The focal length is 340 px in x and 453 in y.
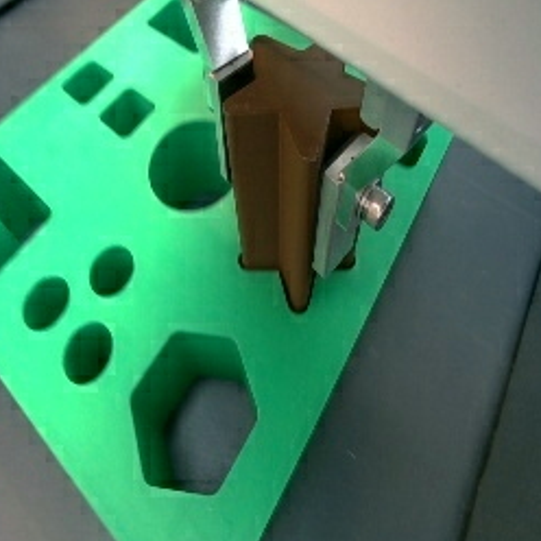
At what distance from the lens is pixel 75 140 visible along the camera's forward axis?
7.86 inches

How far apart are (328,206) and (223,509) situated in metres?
0.092

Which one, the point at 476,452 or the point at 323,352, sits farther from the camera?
the point at 476,452

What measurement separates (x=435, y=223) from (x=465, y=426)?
101 mm

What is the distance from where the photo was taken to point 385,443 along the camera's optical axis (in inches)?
7.12

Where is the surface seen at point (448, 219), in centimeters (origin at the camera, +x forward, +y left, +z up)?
(23.4, -12.3, 2.6)

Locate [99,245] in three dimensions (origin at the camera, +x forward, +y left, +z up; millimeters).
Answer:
(171, 87, 10)

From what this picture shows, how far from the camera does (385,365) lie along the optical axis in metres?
0.197

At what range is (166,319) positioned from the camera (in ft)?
0.509

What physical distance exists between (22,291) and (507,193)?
30.4 cm

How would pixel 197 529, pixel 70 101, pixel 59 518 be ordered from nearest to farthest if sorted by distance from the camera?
1. pixel 197 529
2. pixel 59 518
3. pixel 70 101

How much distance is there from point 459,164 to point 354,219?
0.588 ft

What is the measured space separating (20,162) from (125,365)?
0.122 meters

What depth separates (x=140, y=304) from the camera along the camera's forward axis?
15.9 centimetres

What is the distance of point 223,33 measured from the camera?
0.434ft

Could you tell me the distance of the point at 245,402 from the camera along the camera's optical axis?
0.621ft

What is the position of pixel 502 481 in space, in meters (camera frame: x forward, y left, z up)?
(0.167, -0.114, -0.078)

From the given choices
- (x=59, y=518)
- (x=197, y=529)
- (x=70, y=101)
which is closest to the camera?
(x=197, y=529)

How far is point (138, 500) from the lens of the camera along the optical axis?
12.7 centimetres

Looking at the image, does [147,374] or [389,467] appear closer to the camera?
[147,374]

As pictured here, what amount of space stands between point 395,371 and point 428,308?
0.128 feet

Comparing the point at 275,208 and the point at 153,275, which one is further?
the point at 153,275

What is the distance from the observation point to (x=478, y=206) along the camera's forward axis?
0.782 ft
